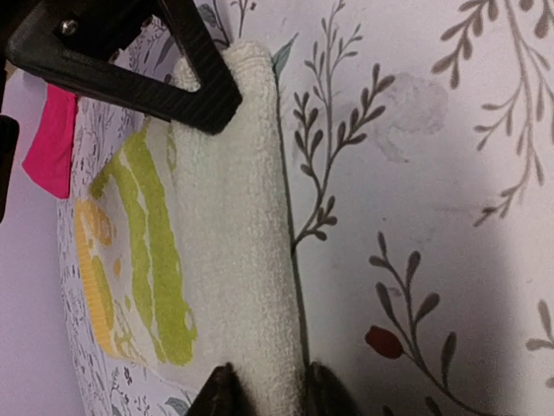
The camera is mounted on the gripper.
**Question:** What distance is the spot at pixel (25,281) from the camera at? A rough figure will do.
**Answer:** 44 cm

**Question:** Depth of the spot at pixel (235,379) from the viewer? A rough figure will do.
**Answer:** 9 cm

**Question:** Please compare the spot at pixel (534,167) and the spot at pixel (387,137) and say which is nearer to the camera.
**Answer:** the spot at pixel (534,167)

